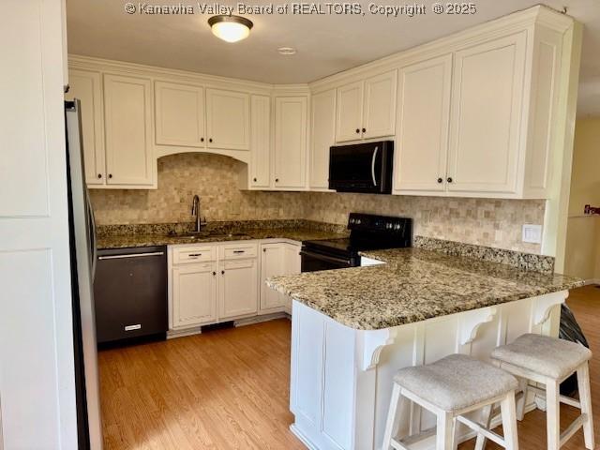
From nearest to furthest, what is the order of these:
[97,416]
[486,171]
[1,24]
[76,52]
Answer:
[1,24] < [97,416] < [486,171] < [76,52]

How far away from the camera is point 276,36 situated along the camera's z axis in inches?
105

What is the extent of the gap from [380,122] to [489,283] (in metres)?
1.60

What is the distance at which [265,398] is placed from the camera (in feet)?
8.64

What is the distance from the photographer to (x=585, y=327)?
4.06m

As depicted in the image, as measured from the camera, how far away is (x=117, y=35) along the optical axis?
271 centimetres

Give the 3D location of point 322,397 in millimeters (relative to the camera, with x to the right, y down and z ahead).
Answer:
(113, 844, 2014)

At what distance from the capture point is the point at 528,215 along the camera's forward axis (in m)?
2.55

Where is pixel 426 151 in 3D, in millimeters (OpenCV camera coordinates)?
(869, -507, 2830)

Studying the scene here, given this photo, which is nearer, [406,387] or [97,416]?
[406,387]

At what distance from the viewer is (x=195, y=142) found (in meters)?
3.73

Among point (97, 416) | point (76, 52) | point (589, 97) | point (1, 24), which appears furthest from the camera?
point (589, 97)

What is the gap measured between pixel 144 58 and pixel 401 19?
6.59ft

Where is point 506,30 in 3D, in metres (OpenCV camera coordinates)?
(1.17, -1.10, 2.32)

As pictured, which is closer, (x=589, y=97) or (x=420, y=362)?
(x=420, y=362)

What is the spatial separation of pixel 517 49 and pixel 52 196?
97.7 inches

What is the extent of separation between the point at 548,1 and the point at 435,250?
5.63 feet

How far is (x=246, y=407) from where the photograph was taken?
2.54 meters

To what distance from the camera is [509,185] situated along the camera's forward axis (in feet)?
7.61

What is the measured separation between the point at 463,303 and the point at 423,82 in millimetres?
1712

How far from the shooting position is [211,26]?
2.46 m

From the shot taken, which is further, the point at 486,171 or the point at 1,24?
the point at 486,171

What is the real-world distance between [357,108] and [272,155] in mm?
1075
